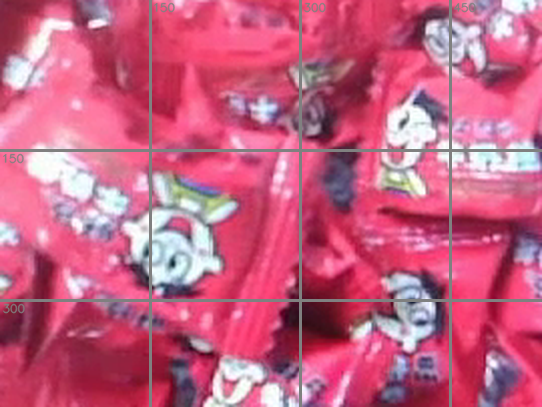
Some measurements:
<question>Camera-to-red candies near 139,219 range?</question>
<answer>0.124 metres</answer>
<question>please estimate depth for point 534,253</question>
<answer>0.140 metres</answer>
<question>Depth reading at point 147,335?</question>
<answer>0.140 metres</answer>
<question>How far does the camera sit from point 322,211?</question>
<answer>0.130 metres</answer>
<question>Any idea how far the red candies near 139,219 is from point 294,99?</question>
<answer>0.029 metres</answer>
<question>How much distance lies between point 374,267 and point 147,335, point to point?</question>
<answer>0.034 metres</answer>
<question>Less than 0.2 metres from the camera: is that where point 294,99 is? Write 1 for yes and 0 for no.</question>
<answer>1</answer>
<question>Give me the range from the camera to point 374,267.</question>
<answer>0.134 metres</answer>
